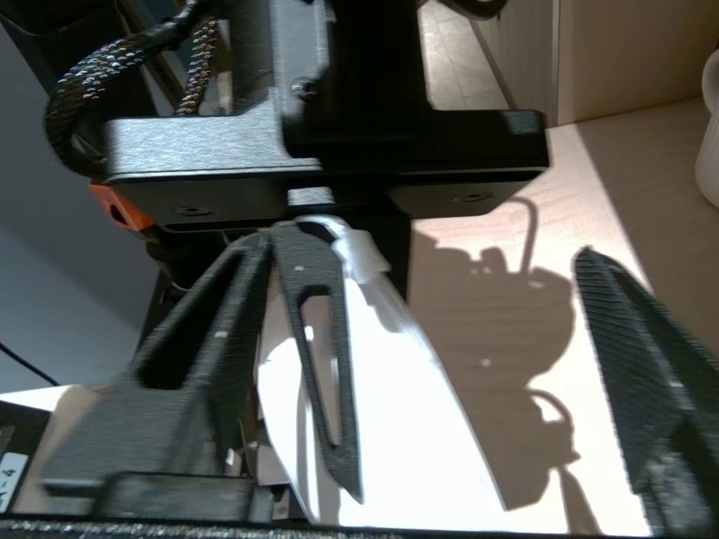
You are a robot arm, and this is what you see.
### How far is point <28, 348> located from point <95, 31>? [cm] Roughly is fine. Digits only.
95

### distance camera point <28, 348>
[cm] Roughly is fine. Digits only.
107

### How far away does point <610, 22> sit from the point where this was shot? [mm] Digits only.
366

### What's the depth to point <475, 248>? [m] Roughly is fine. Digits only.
0.38

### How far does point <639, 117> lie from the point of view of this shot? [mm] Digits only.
414

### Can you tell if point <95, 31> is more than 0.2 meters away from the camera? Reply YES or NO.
YES

